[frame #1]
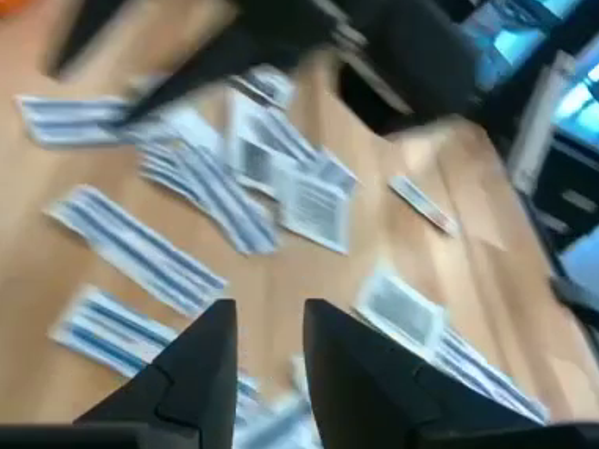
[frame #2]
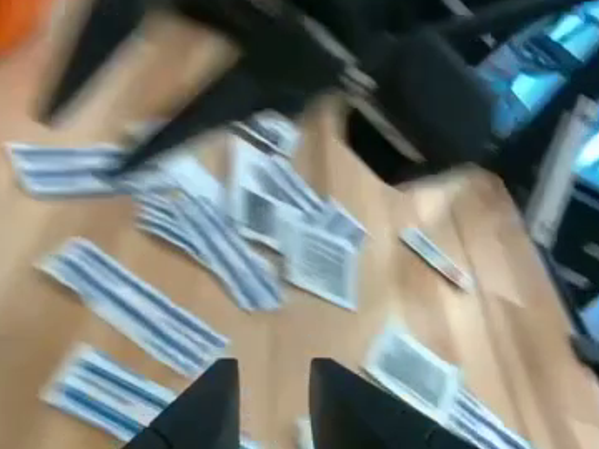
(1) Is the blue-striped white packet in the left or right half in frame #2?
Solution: left
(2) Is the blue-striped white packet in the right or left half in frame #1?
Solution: left
